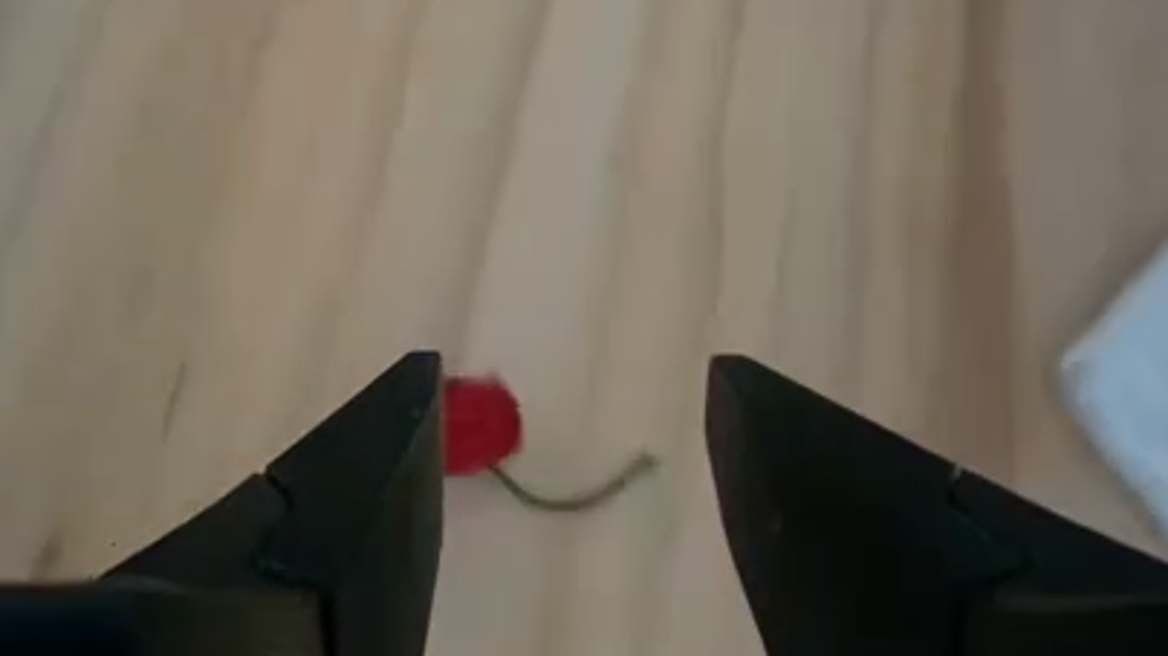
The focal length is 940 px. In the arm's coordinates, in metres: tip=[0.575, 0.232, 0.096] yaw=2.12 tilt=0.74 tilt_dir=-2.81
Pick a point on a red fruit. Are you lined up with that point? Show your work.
Red fruit: at (481, 406)
Going straight down, the gripper lands at: (453, 491)
Gap right in the picture ≈ 0.002 m
Gap up in the picture ≈ 0.015 m
Picture right, in the arm's axes = (cos(yaw), sin(yaw)) = (cos(2.12), sin(2.12)) = (-0.522, 0.853)
Picture up, in the arm's axes = (-sin(yaw), cos(yaw)) = (-0.853, -0.522)
Move = gap right × picture right + gap up × picture up = 0.002 × (-0.522, 0.853) + 0.015 × (-0.853, -0.522) = (-0.014, -0.006) m
New position = tip + move = (0.575, 0.232) + (-0.014, -0.006) = (0.561, 0.226) m
Distance to move = √((-0.014)² + (-0.006)²) = 0.015 m
Lined up (within 0.02 m)? 0.015 < 0.02, so yes
